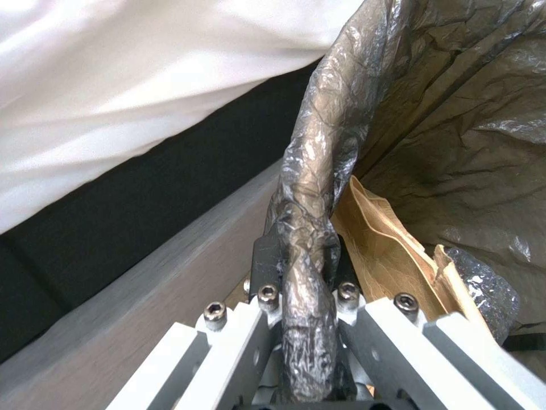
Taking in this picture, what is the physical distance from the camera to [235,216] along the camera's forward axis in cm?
44.2

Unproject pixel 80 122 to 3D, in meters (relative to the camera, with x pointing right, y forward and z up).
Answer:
(-0.168, 0.240, 0.056)

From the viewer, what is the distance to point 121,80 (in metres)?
0.247

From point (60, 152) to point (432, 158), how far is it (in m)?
0.318

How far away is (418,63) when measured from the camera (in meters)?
0.175

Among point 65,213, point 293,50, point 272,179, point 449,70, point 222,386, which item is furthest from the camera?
point 272,179

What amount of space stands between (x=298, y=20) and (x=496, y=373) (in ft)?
1.102

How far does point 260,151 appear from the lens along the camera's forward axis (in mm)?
442

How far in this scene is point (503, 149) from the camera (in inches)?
7.87

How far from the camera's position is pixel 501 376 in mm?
62

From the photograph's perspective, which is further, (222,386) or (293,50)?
(293,50)

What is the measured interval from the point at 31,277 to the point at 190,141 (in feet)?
0.651

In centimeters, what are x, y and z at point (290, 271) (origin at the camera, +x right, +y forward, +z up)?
(0.6, 9.7, -1.7)

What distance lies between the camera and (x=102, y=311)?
346 mm

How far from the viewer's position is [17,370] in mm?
308

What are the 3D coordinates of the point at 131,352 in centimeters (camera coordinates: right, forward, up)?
(-19.5, 38.2, -15.1)

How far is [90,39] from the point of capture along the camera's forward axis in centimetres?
20.7

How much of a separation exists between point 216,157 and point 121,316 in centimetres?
19.7

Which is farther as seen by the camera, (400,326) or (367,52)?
(367,52)

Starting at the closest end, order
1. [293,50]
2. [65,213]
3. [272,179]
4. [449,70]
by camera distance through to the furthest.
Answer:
[449,70] < [65,213] < [293,50] < [272,179]

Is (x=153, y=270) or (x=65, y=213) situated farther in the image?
(x=153, y=270)

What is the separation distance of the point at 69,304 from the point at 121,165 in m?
0.150

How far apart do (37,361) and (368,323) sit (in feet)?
1.292
